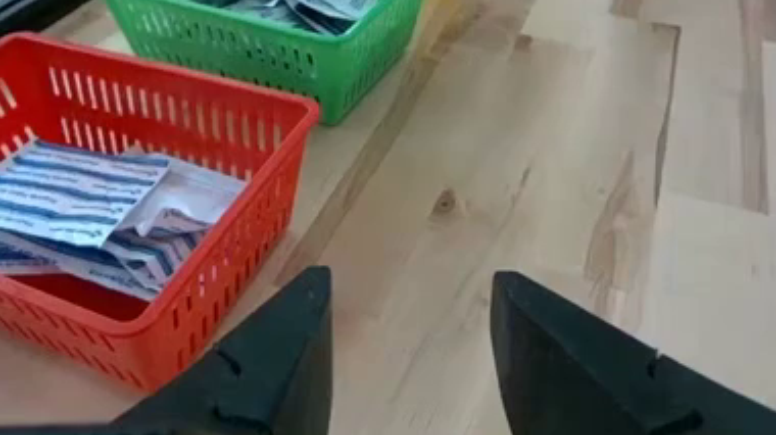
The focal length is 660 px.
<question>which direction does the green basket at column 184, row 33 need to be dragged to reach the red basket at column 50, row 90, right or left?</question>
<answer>left</answer>
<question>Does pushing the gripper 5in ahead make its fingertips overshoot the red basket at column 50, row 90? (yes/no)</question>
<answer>no</answer>
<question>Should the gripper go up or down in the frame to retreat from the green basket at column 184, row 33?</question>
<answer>down</answer>
